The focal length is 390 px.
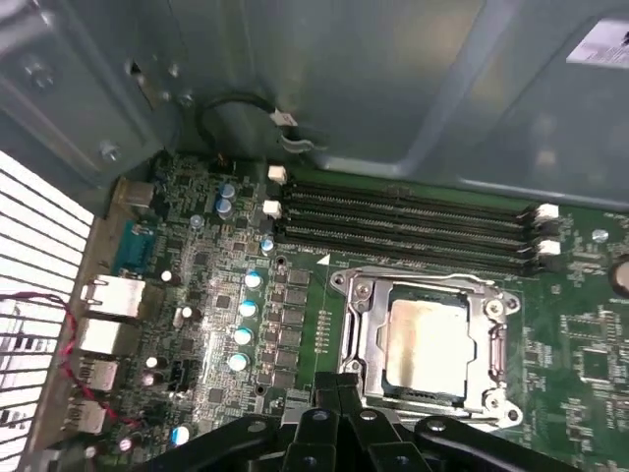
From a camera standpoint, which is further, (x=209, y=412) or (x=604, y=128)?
(x=209, y=412)

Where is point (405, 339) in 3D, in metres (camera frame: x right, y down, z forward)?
(0.047, 0.050, 0.195)

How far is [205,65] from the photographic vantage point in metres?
0.159

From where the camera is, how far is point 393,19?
0.416ft

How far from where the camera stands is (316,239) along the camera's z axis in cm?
21.4

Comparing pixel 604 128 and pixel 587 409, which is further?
pixel 587 409

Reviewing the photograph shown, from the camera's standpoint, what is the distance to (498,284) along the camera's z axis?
21.2 cm

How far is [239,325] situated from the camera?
201mm

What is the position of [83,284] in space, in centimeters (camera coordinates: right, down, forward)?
(-10.2, 2.0, 17.2)

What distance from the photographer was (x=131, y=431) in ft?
0.596

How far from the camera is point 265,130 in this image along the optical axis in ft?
0.644

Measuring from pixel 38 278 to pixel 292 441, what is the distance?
0.113m

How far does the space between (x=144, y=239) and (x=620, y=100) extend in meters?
0.221

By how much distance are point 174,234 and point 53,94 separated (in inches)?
4.06

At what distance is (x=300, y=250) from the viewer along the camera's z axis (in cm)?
21.3

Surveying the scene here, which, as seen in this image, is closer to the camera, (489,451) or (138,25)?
(489,451)

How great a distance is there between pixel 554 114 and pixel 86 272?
8.31 inches

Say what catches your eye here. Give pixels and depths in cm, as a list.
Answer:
- case walls (344, 80): 15.9 cm
- cpu cover (363, 325): 19.8 cm
